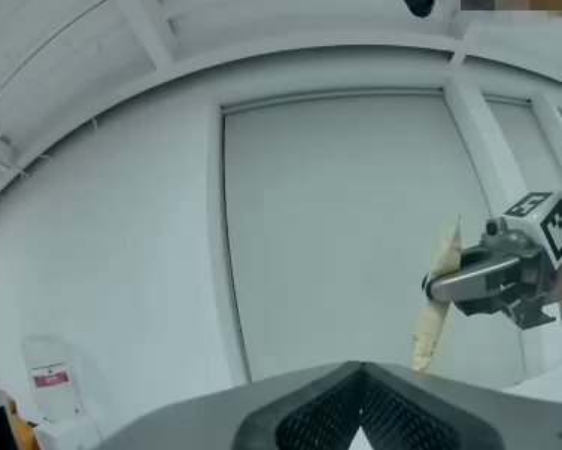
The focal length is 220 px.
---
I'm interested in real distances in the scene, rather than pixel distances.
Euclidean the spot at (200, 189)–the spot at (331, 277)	76.8 centimeters.
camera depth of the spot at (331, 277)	103.0 centimeters.
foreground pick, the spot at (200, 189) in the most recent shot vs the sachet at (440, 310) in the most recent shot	The sachet at (440, 310) in the most recent shot.
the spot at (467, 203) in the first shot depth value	98.6 centimeters.
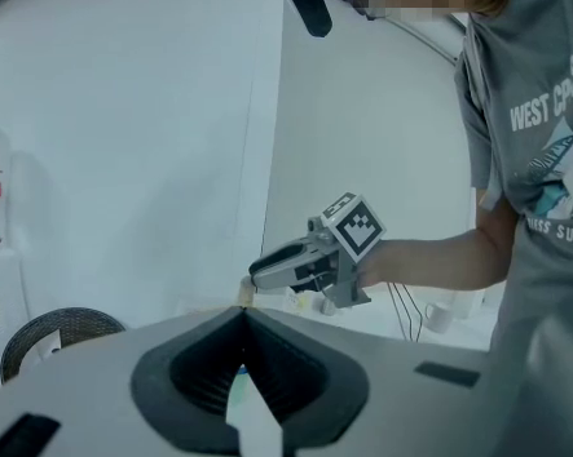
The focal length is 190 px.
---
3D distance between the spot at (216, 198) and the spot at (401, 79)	124.0 centimeters.
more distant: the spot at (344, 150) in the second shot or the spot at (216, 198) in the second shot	The spot at (344, 150) in the second shot.
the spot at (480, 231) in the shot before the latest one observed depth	91.5 centimeters.
